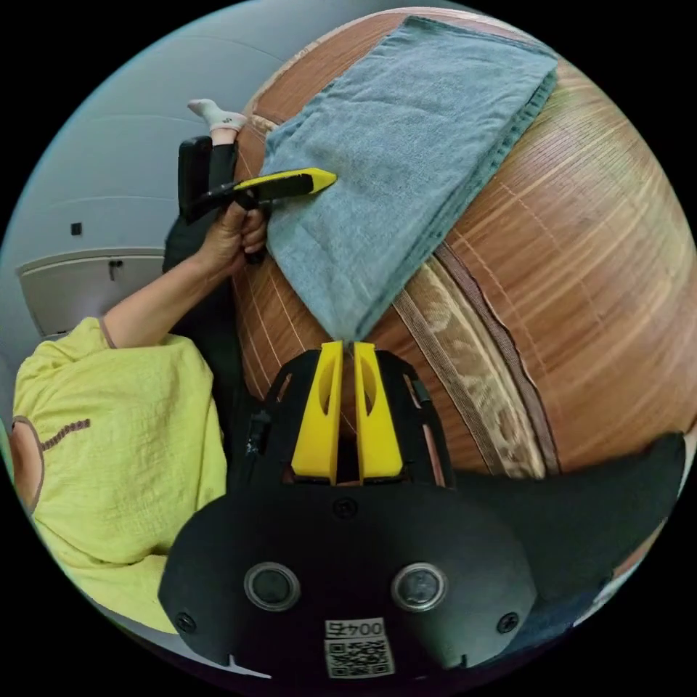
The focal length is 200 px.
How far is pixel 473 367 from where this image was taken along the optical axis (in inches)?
5.08

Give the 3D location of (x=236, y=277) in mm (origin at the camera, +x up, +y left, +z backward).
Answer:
(144, 214, -336)

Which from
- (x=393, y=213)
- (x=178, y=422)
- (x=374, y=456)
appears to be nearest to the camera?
(x=374, y=456)

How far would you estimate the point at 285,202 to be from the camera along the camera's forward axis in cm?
18.7

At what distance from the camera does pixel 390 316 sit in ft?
0.527

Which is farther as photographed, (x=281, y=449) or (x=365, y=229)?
(x=365, y=229)

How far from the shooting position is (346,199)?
148mm

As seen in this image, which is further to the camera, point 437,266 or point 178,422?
point 178,422

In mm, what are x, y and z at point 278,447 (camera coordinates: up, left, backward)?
(-33, 25, -64)

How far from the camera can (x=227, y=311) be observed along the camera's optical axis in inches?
13.51

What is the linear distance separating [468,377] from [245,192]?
0.863ft

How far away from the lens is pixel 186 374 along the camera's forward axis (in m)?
0.243

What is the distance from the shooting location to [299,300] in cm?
22.2

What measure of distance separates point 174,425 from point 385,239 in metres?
0.319

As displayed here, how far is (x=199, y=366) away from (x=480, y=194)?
1.285 feet

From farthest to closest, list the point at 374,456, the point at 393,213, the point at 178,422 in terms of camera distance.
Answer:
the point at 178,422 → the point at 393,213 → the point at 374,456

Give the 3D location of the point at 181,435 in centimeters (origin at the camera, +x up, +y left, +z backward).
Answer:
(-10.8, 21.7, -19.7)

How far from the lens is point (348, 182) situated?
14.5 centimetres

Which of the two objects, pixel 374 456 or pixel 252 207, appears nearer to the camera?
pixel 374 456

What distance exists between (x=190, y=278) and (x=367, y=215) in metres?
0.224

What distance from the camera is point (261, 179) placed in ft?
0.462

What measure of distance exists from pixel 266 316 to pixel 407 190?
23.3 cm

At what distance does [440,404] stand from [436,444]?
0.304 ft
